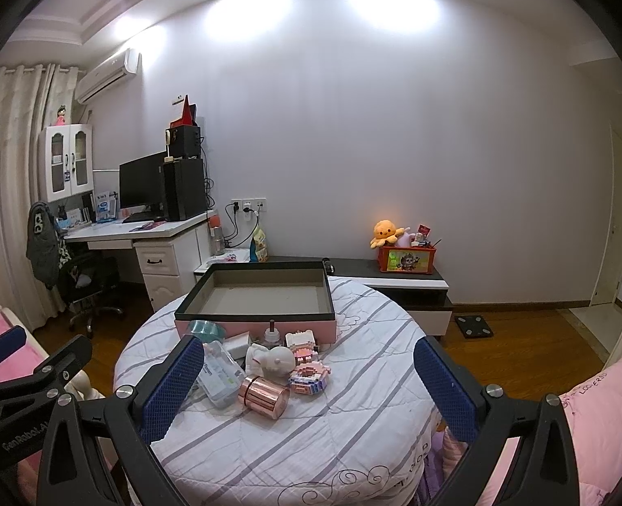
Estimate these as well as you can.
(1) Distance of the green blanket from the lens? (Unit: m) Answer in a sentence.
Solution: The camera can't see the green blanket from here.
(2) Guess how far the surface at x=432, y=161 is from the lens. (Unit: m) Tell me briefly.
Solution: Depth: 1.37 m.
(3) Please tell me the depth of the surface at x=277, y=136 as seen from the camera. (Unit: m) Answer in a sentence.
Solution: It's about 1.44 m away.
(4) Point to an orange plush toy.
Solution: x=385, y=231
